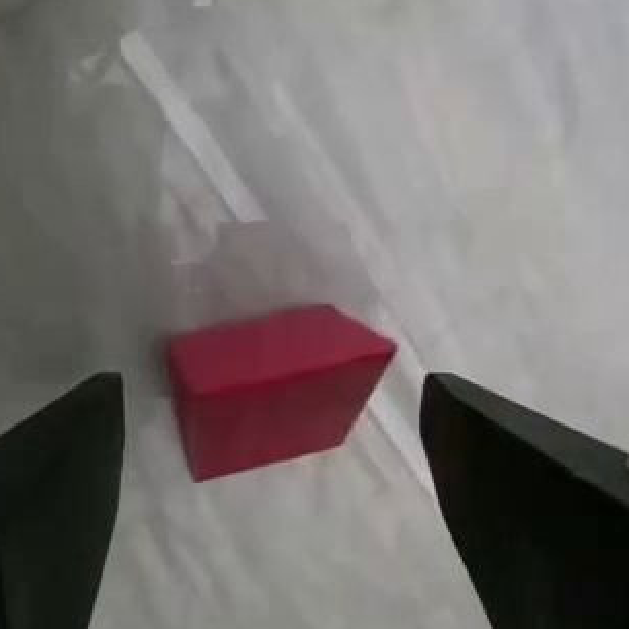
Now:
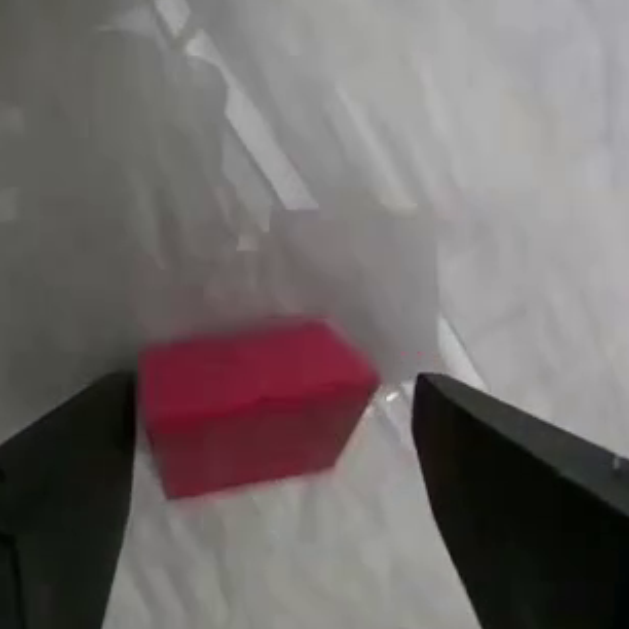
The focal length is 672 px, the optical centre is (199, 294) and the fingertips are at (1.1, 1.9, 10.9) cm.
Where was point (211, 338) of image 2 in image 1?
[228, 323]
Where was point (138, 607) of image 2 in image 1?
[165, 583]
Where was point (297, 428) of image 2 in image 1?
[316, 400]
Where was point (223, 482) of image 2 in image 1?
[245, 457]
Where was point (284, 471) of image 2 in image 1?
[301, 445]
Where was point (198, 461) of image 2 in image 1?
[226, 434]
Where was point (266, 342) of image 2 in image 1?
[279, 326]
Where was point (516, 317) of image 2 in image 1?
[496, 301]
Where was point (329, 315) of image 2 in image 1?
[336, 299]
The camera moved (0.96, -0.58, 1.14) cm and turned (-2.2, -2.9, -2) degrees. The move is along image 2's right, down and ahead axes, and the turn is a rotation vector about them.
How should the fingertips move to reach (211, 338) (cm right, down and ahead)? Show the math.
In image 1: (228, 323)
Lens distortion: small
With the camera's turn undone = (228, 323) rotated by (2.2, 2.9, 2) degrees = (262, 299)
Parallax in x = 262 - 211 = 51 px
Pixels from centre = 262 - 199 = 63 px
Depth = (focal length * move right - pixels from centre * move ahead) / parallax = (672 * 0.96 - 63 * 1.14) / 51 = (645.12 - 71.82) / 51 = 573.3 / 51 = 11.2 cm
Right of the camera = (x - centre x) * depth / focal length = (211 - 199) * 11.2 / 672 = 0.2 cm
Down from the camera = (y - centre y) * depth / focal length = (338 - 294) * 11.2 / 672 = 0.7 cm
Offset = (right, down, depth) - fingertips = (0.2, 0.7, 11.2) - (1.1, 1.9, 10.9) = (-0.9, -1.2, 0.3) cm
Would the fingertips close on that exact spot? maybe
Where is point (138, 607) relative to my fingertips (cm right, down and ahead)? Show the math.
In image 1: (165, 583)
Lens distortion: small
With the camera's turn undone = (165, 583) rotated by (2.2, 2.9, 2) degrees = (190, 552)
Parallax in y = 552 - 607 = -55 px
Pixels from centre = 552 - 294 = 258 px
Depth = (focal length * move down - pixels from centre * move ahead) / parallax = (672 * (-0.58) - 258 * 1.14) / (-55) = (-389.76 - 294.12) / (-55) = -683.88 / (-55) = 12.4 cm
Right of the camera = (x - centre x) * depth / focal length = (138 - 199) * 12.4 / 672 = -1.1 cm
Down from the camera = (y - centre y) * depth / focal length = (607 - 294) * 12.4 / 672 = 5.8 cm
Offset = (right, down, depth) - fingertips = (-1.1, 5.8, 12.4) - (1.1, 1.9, 10.9) = (-2.2, 3.9, 1.5) cm
Would the fingertips close on that exact spot? no
